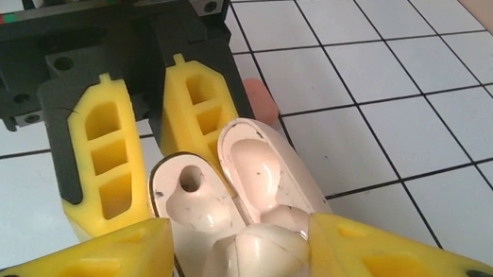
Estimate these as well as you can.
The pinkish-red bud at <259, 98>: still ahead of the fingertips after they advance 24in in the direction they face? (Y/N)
N
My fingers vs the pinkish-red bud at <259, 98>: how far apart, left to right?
1.1in to the right
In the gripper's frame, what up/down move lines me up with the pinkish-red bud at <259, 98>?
4.1in down
